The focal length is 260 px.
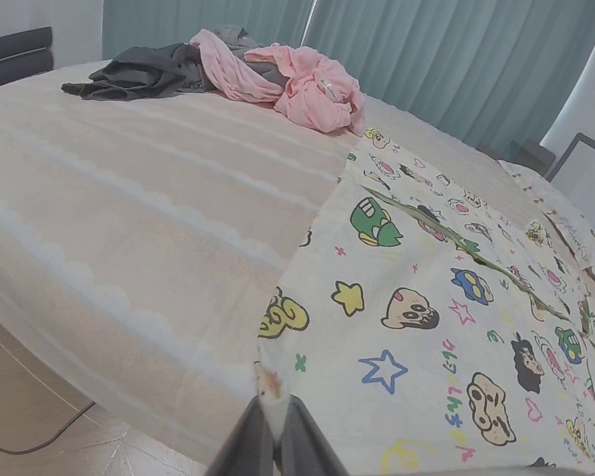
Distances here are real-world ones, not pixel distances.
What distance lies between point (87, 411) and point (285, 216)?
52.2 centimetres

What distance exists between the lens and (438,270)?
195 millimetres

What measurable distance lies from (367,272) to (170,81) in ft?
1.385

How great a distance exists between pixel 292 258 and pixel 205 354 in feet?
0.265

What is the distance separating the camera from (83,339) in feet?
0.371

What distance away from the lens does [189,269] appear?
0.140m

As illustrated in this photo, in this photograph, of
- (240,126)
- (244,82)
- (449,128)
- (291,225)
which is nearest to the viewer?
(291,225)

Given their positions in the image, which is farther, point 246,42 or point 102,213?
point 246,42

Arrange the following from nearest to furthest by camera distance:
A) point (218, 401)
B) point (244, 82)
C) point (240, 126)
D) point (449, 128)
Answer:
point (218, 401) → point (240, 126) → point (244, 82) → point (449, 128)

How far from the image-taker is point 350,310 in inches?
5.61

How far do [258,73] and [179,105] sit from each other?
0.162 meters

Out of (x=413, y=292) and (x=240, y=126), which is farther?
(x=240, y=126)

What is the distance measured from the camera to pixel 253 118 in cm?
38.3

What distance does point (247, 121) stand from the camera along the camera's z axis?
363 mm

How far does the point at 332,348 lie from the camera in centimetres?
12.2

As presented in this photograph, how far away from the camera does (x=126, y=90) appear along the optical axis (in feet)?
1.027

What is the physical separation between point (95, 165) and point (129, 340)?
0.540 ft

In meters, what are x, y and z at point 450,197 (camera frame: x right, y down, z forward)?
(0.249, -0.069, 0.387)

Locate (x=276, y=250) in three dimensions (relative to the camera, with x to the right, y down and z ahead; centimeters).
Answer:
(-1.4, 0.8, 17.0)

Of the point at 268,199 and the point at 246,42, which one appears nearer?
the point at 268,199

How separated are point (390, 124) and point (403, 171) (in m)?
0.429

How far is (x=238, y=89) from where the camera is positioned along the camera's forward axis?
42.9cm

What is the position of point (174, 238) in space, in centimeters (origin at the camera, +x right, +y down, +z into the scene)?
(-7.8, 0.0, 15.2)
